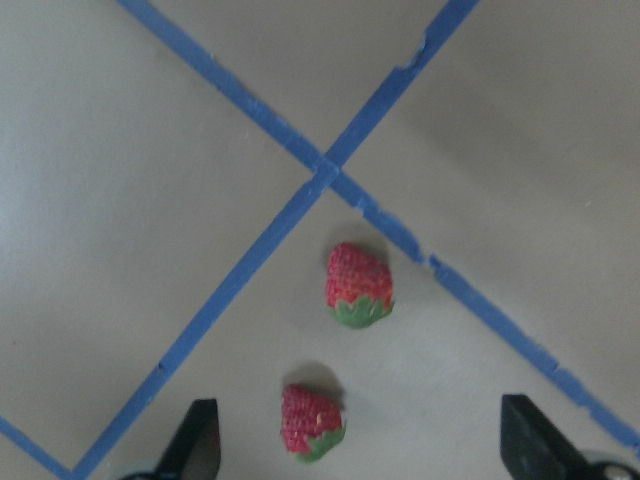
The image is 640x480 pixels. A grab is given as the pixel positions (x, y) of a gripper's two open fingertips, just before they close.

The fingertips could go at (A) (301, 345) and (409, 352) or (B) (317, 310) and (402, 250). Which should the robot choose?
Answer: B

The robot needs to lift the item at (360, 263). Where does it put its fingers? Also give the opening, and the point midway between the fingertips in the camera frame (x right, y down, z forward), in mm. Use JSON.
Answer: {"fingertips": [[306, 273], [418, 284]], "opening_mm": 53, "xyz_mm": [19, 18, 218]}

